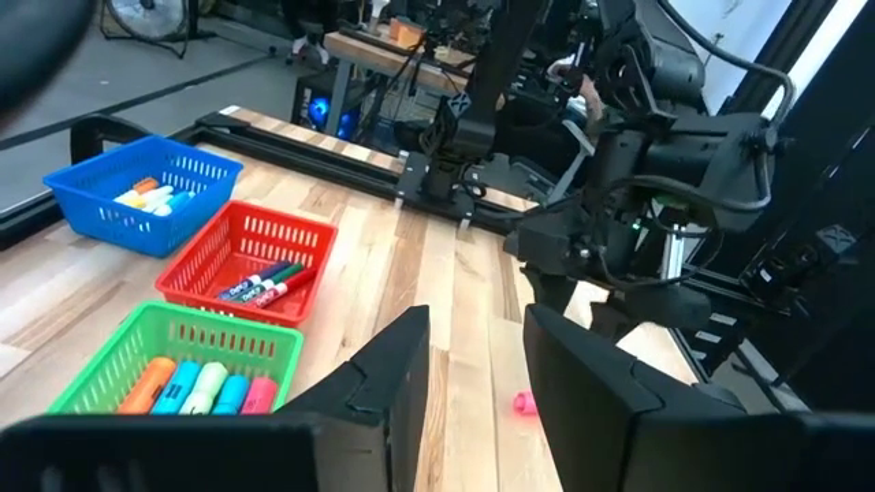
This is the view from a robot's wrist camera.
1. Sweeping sideways from the photo's centre, which direction gets you to the green basket seen at (x=183, y=334) before you hit the edge, left or right?
Left
2. If the left half of the photo were blacked out, could you still see the part of the green basket seen at (x=183, y=334)?
No
3. With sorted(objs, key=lambda o: -o.x), would the red basket seen at (x=253, y=237) appear after or before a detection at the image's centre column?
After
4. Would at least one of these be false in the camera view: 'the pink marker seen at (x=521, y=401) is left of the gripper', 'the gripper is right of the pink marker seen at (x=521, y=401)'?
Yes
